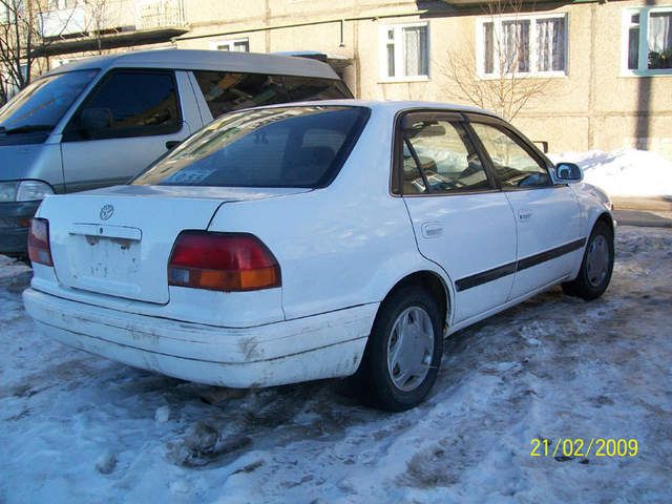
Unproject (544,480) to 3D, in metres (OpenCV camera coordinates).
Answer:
(0.81, 0.89, 2.72)

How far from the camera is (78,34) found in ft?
65.8

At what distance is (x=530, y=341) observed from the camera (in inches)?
165

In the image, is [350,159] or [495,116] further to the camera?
[495,116]

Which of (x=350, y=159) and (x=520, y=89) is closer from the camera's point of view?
(x=350, y=159)

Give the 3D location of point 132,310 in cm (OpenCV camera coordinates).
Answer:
(-87, 25, 300)

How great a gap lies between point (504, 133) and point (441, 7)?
12451 millimetres

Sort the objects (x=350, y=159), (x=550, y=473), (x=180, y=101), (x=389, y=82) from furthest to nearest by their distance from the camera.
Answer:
1. (x=389, y=82)
2. (x=180, y=101)
3. (x=350, y=159)
4. (x=550, y=473)

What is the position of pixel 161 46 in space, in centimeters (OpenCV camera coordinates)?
(-494, -580, 1972)

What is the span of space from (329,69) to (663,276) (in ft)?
14.8

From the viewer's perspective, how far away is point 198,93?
6.56 metres

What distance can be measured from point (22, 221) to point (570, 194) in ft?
13.1

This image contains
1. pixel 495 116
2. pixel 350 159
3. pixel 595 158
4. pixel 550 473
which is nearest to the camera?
pixel 550 473

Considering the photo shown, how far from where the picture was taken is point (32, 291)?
357cm

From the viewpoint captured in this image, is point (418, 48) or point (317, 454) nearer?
point (317, 454)

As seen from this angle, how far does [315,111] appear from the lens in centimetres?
384

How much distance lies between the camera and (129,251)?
3025 millimetres

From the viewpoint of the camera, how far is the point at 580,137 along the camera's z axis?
601 inches

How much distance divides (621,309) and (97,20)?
57.3 feet

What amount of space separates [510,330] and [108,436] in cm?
253

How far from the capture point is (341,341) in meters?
3.03

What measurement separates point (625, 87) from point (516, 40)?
2.56 meters

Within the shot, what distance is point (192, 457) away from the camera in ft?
9.83
